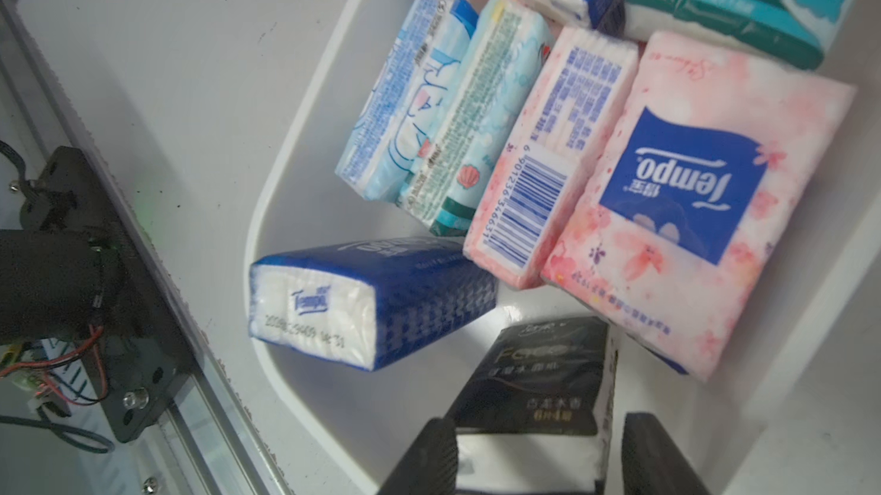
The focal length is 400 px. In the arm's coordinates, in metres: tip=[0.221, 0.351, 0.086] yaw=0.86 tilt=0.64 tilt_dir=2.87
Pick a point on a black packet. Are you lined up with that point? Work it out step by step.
Black packet: pixel (537, 366)
Spot straight below the gripper: (521, 428)
Offset right in the picture: about -0.003 m
Offset up in the picture: about 0.005 m
Picture right, in the arm's axes = (cos(yaw), sin(yaw)) = (cos(0.86), sin(0.86)) = (0.652, 0.758)
Picture up, in the arm's axes = (-sin(yaw), cos(yaw)) = (-0.758, 0.652)
Move = offset right * picture right + offset up * picture up = -0.003 * (0.652, 0.758) + 0.005 * (-0.758, 0.652) = (-0.006, 0.001) m
Goal = tip + move = (0.221, 0.351) + (-0.006, 0.001) = (0.215, 0.352) m
Distance to move = sqrt((-0.006)^2 + 0.001^2) = 0.006 m
Lined up (within 0.02 m)? 0.006 < 0.02, so yes
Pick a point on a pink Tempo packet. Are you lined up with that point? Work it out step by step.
Pink Tempo packet: pixel (691, 201)
Spot straight below the gripper: (521, 428)
Offset right in the picture: about 0.041 m
Offset up in the picture: about 0.051 m
Picture right, in the arm's axes = (cos(yaw), sin(yaw)) = (cos(0.86), sin(0.86)) = (0.652, 0.758)
Picture up, in the arm's axes = (-sin(yaw), cos(yaw)) = (-0.758, 0.652)
Move = offset right * picture right + offset up * picture up = 0.041 * (0.652, 0.758) + 0.051 * (-0.758, 0.652) = (-0.012, 0.064) m
Goal = tip + move = (0.221, 0.351) + (-0.012, 0.064) = (0.209, 0.415) m
Distance to move = sqrt((-0.012)^2 + 0.064^2) = 0.065 m
Lined up (within 0.02 m)? 0.065 >= 0.02, so no
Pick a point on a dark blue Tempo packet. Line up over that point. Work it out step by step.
Dark blue Tempo packet: pixel (372, 306)
Spot straight below the gripper: (521, 428)
Offset right in the picture: about -0.038 m
Offset up in the picture: about 0.026 m
Picture right, in the arm's axes = (cos(yaw), sin(yaw)) = (cos(0.86), sin(0.86)) = (0.652, 0.758)
Picture up, in the arm's axes = (-sin(yaw), cos(yaw)) = (-0.758, 0.652)
Move = offset right * picture right + offset up * picture up = -0.038 * (0.652, 0.758) + 0.026 * (-0.758, 0.652) = (-0.044, -0.012) m
Goal = tip + move = (0.221, 0.351) + (-0.044, -0.012) = (0.177, 0.339) m
Distance to move = sqrt((-0.044)^2 + (-0.012)^2) = 0.046 m
Lined up before the move (within 0.02 m)? 0.046 >= 0.02, so no
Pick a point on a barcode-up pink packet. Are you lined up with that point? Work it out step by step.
Barcode-up pink packet: pixel (550, 165)
Spot straight below the gripper: (521, 428)
Offset right in the picture: about 0.005 m
Offset up in the picture: about 0.062 m
Picture right, in the arm's axes = (cos(yaw), sin(yaw)) = (cos(0.86), sin(0.86)) = (0.652, 0.758)
Picture up, in the arm's axes = (-sin(yaw), cos(yaw)) = (-0.758, 0.652)
Move = offset right * picture right + offset up * picture up = 0.005 * (0.652, 0.758) + 0.062 * (-0.758, 0.652) = (-0.044, 0.044) m
Goal = tip + move = (0.221, 0.351) + (-0.044, 0.044) = (0.177, 0.395) m
Distance to move = sqrt((-0.044)^2 + 0.044^2) = 0.062 m
Lined up (within 0.02 m)? 0.062 >= 0.02, so no
